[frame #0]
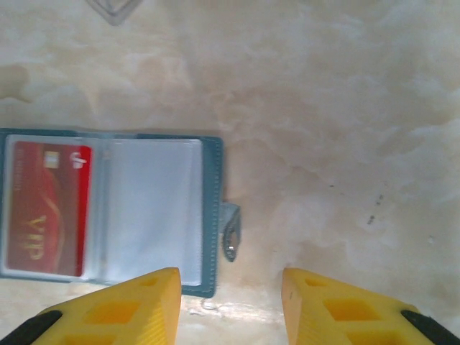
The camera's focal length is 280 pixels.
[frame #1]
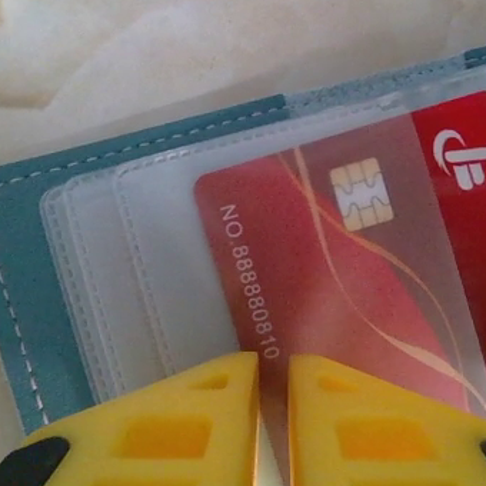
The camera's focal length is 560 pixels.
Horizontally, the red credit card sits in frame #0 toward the left.
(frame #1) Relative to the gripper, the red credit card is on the right.
